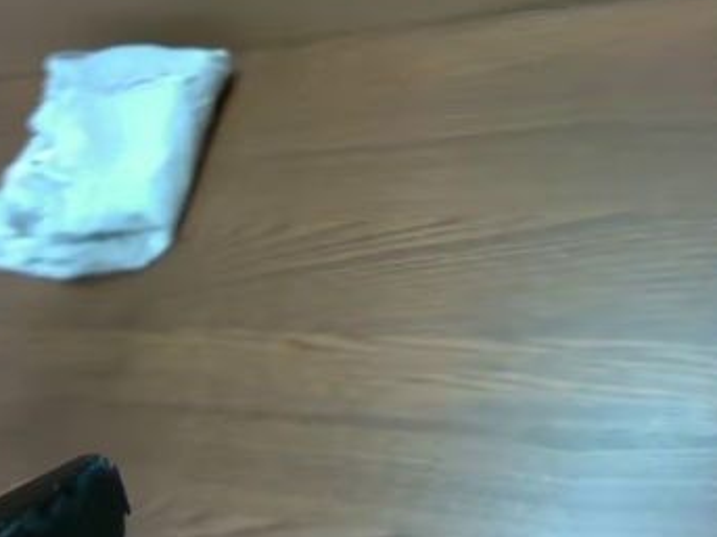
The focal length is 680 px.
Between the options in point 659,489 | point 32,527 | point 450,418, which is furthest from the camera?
point 450,418

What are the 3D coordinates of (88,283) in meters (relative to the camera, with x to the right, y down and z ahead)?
(-0.296, 0.015, 0.794)

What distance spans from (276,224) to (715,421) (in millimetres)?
455

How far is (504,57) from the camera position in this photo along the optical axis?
2.302 feet

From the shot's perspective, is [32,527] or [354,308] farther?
[354,308]

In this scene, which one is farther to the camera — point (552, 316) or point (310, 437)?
point (310, 437)

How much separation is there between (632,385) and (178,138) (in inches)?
20.93

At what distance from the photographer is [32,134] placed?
0.95 metres

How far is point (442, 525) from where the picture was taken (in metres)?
0.53

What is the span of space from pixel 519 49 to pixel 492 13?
0.07 meters

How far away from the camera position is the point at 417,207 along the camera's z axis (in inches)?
26.23

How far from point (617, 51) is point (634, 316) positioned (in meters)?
0.28

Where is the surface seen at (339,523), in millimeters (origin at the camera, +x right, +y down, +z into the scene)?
(-14, 209, 568)

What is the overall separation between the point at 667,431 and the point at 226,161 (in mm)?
544

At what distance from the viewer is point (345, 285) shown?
2.167ft

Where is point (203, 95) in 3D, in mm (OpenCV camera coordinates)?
(-172, -196, 783)

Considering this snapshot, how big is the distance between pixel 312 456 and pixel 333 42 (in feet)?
1.57

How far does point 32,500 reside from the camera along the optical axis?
3.23 inches

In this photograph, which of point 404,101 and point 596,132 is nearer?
point 596,132

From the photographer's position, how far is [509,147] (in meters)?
0.65

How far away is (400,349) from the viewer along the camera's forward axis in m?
0.61

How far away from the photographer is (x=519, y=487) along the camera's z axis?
1.712 ft

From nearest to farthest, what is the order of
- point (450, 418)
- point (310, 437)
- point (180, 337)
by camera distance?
point (450, 418), point (310, 437), point (180, 337)
